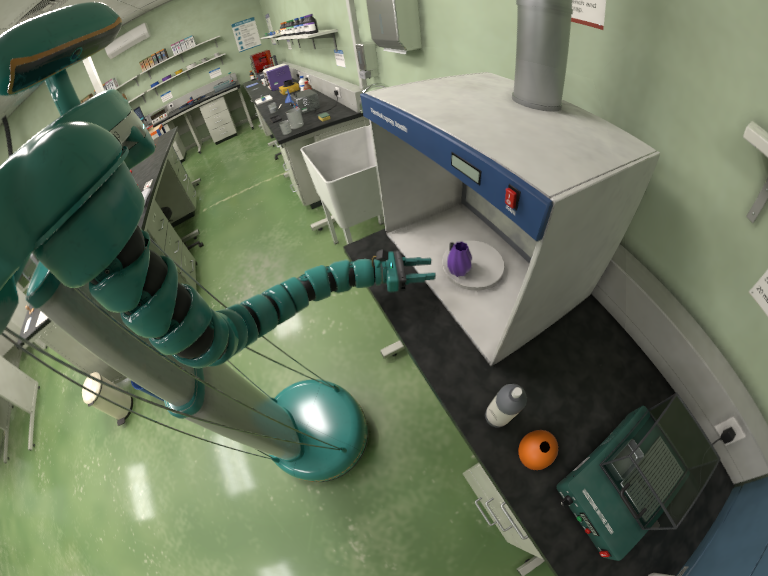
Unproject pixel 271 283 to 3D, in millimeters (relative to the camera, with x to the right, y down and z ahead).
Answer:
(-859, -34, 2251)

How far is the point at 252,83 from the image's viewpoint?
11.835 ft

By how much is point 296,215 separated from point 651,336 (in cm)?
275.3

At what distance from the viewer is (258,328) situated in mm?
667

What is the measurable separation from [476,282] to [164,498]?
85.11 inches

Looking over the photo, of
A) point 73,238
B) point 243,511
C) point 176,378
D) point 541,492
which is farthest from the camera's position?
point 243,511

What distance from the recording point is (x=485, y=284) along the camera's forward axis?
0.88m

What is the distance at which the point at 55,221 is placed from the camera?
16.1 centimetres

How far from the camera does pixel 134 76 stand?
10.351 ft

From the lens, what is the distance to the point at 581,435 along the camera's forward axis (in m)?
0.60

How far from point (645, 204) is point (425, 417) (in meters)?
1.39

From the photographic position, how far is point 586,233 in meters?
0.48

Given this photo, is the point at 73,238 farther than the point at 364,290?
No

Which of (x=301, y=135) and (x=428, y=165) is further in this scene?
(x=301, y=135)

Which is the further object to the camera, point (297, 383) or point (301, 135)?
point (301, 135)

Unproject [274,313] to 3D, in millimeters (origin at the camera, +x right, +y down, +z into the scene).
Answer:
(-257, 60, 693)

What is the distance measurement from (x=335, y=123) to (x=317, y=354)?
1.56m

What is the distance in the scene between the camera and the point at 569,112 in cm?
54.9

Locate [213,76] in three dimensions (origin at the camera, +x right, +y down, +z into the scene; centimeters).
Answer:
(-303.0, -375.8, 399.0)

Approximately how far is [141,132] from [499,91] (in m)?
0.79

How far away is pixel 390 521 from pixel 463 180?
59.40 inches

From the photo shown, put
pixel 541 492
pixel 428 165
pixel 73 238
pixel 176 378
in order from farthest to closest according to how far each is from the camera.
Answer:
1. pixel 428 165
2. pixel 176 378
3. pixel 541 492
4. pixel 73 238

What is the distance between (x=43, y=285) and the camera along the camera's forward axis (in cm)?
27.2
